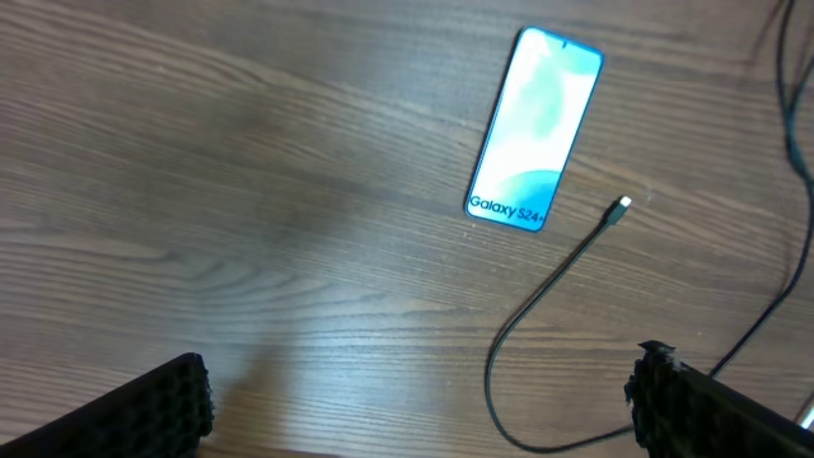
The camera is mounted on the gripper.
How far forward until the jaws are level with the phone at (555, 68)?
A. 283 mm B. 146 mm
=> A. 283 mm
What's the lateral misalignment of the phone relative to the jaws?
A. right: 118 mm B. left: 118 mm
=> A. right: 118 mm
